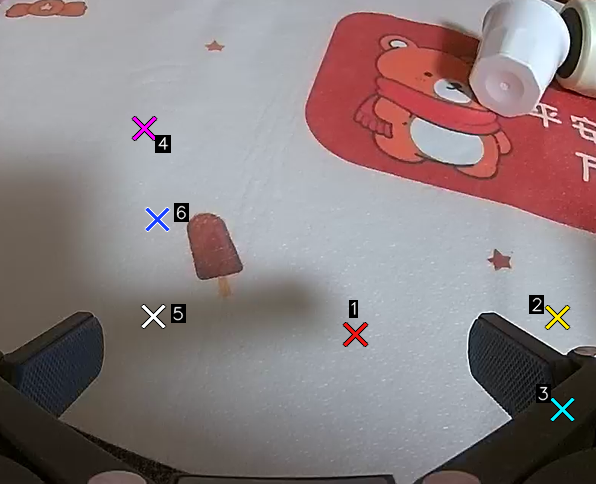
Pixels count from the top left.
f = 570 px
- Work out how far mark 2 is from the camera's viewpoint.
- About 24.9 cm
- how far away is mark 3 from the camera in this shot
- About 7.8 cm
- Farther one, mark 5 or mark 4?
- Mark 4
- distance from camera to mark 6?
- About 24.9 cm
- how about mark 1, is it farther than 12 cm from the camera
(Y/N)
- Y
